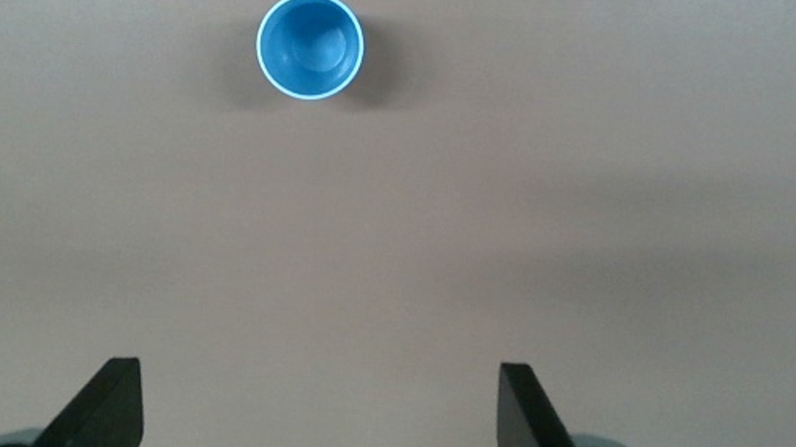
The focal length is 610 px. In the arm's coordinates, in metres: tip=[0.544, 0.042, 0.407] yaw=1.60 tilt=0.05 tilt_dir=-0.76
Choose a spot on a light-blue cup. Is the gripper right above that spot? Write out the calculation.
Light-blue cup: pixel (310, 40)
Where the gripper would land: (366, 149)
Offset right in the picture: about -0.049 m
Offset up in the picture: about 0.100 m
Picture right, in the arm's axes = (cos(yaw), sin(yaw)) = (cos(1.60), sin(1.60)) = (-0.029, 1.000)
Picture up, in the arm's axes = (-sin(yaw), cos(yaw)) = (-1.000, -0.029)
Move = offset right * picture right + offset up * picture up = -0.049 * (-0.029, 1.000) + 0.100 * (-1.000, -0.029) = (-0.099, -0.052) m
Goal = tip + move = (0.544, 0.042) + (-0.099, -0.052) = (0.445, -0.010) m
Length of the move = sqrt((-0.099)^2 + (-0.052)^2) = 0.112 m
Lined up (within 0.02 m)? 0.112 >= 0.02, so no
